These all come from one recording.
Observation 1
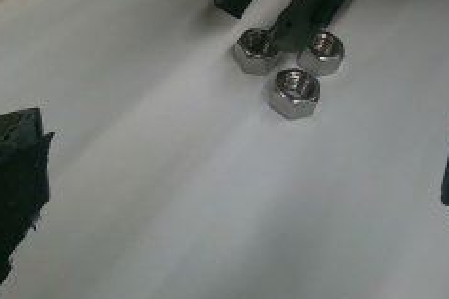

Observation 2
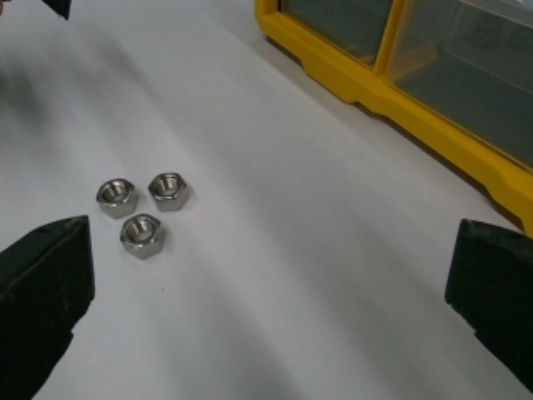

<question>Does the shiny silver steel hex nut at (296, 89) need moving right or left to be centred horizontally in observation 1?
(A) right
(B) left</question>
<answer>B</answer>
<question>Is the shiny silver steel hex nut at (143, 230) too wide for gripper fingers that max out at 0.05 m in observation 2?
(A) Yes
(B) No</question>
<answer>B</answer>
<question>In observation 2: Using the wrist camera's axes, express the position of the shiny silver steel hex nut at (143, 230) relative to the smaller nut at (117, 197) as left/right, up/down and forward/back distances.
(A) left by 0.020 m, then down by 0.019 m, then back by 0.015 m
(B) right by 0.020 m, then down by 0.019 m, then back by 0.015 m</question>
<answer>B</answer>
